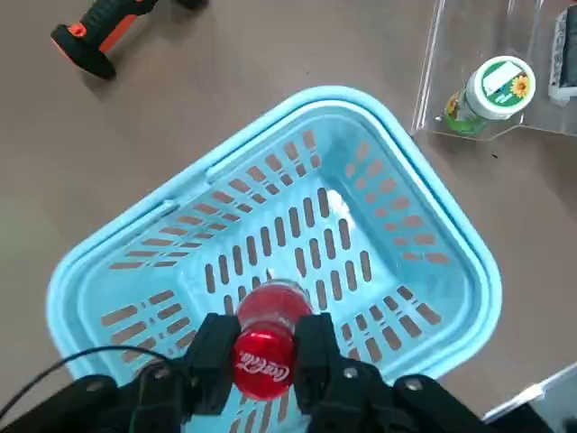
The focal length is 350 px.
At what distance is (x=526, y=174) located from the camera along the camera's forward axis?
0.417 meters

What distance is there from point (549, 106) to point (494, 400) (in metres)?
0.333

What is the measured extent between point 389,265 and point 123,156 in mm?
378

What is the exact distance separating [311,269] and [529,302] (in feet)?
0.862

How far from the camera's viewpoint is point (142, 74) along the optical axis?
472mm

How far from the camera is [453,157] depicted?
0.426 meters

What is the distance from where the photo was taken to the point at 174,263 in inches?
16.98

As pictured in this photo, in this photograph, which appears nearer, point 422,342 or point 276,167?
point 422,342

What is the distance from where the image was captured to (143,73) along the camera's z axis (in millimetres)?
472

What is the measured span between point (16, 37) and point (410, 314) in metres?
0.634

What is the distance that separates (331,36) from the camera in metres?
0.446

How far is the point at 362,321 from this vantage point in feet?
1.252

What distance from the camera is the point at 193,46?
18.32 inches

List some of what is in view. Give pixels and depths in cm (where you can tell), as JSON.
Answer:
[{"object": "red cap", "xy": [261, 364]}, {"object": "basket", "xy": [351, 98], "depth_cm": 26.1}]

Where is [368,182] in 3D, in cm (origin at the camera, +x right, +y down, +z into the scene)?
(7.8, -3.8, 35.3)

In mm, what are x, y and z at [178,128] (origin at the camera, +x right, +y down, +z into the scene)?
(-151, -122, 464)

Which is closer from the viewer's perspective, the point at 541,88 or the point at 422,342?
the point at 422,342

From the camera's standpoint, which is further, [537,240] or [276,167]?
[537,240]
